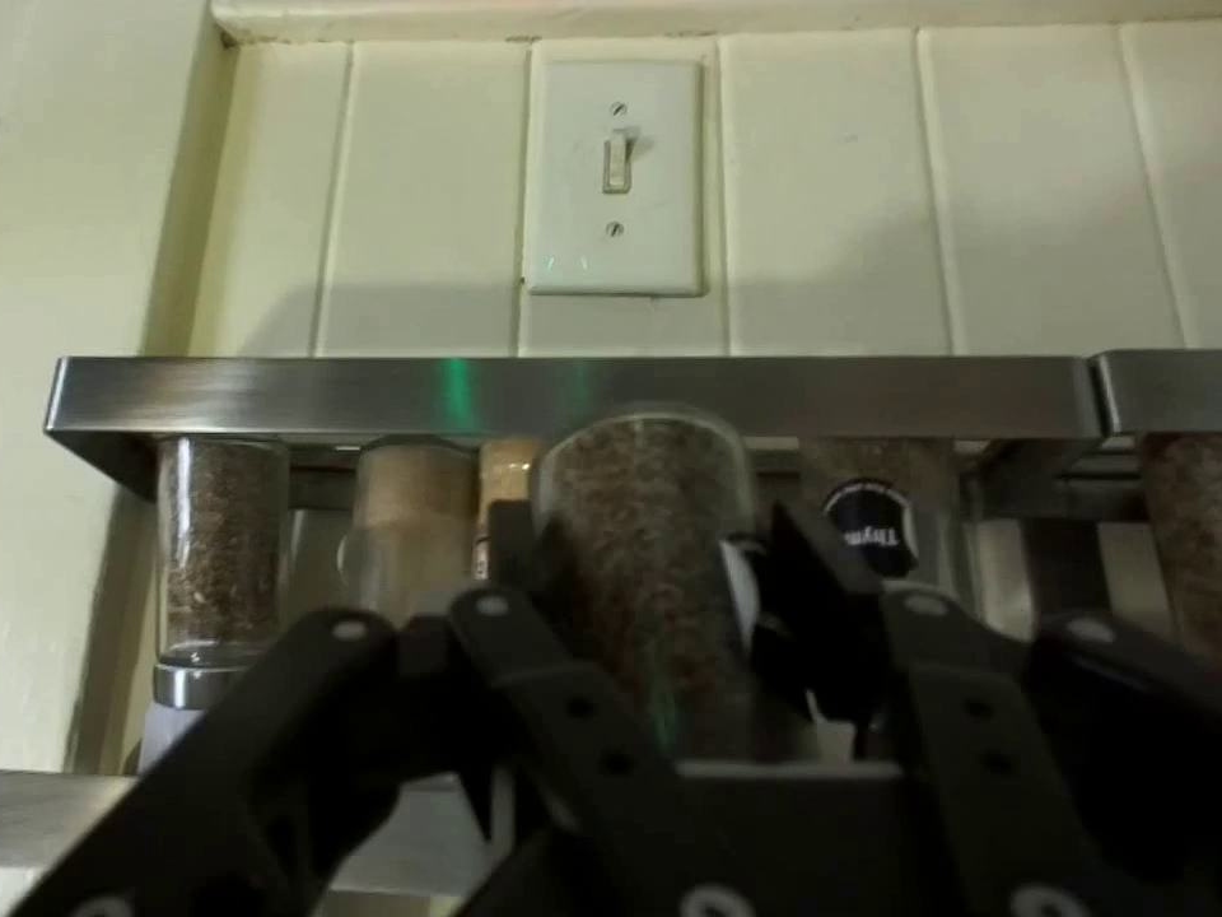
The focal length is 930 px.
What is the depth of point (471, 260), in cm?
39.2
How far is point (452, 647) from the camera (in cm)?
12.2
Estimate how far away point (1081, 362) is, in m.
0.262
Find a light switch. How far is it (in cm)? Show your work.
Pixel: (615, 218)
Endpoints: (530, 178), (699, 178)
Span in pixels = 699 - 530 = 169 px
Real span: about 7.1 cm
Depth = focal length * real span / span in pixels = 930 * 7.1 / 169 = 39.1 cm
